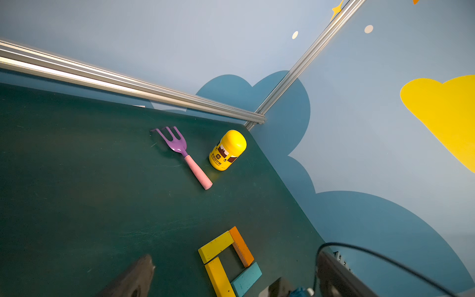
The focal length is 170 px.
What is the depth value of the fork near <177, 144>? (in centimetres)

43.3 centimetres.

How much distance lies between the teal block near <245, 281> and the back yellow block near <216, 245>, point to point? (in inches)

3.6 inches.

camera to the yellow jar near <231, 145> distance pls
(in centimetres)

45.1 centimetres.

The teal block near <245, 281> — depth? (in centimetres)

35.1 centimetres.

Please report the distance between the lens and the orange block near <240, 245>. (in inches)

15.3 inches.

